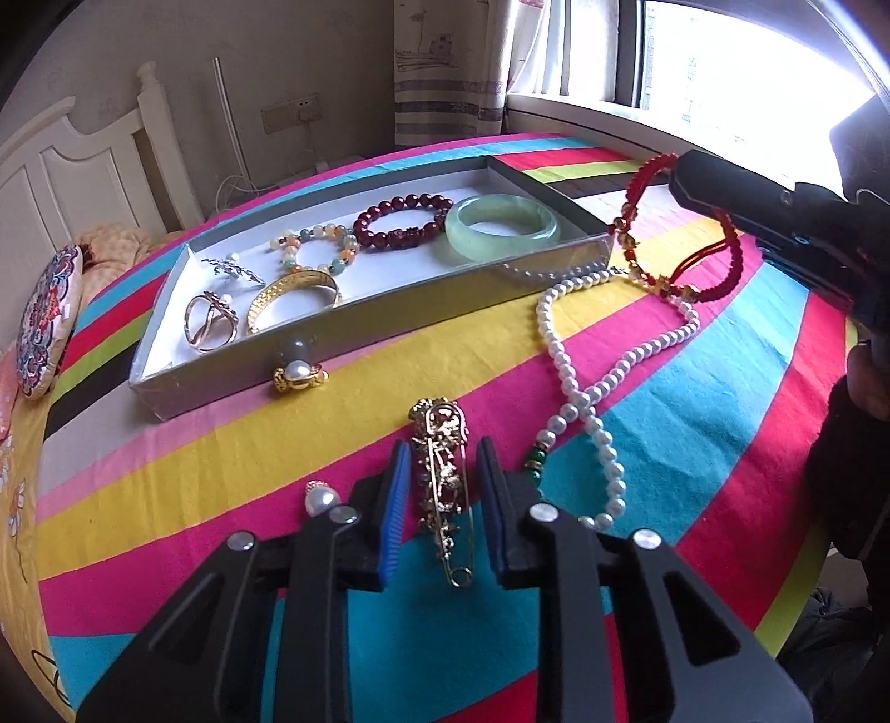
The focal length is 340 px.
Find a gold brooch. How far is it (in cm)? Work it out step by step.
Position in the image: (442, 478)
Edges: (422, 495), (468, 490)
Size in pixels = √((468 - 422)² + (495 - 490)²) = 46 px
Actual size ≈ 1.7 cm
Depth = focal length · actual size / size in pixels = 340 · 1.7 / 46 = 12.6 cm
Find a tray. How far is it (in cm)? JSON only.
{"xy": [356, 317], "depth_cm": 15.4}
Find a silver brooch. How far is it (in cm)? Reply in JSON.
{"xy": [233, 270], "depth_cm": 20.0}
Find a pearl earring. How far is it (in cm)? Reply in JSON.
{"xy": [297, 374], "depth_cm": 14.9}
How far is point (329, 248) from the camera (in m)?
0.236
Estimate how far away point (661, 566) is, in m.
0.054
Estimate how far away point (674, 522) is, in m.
0.104
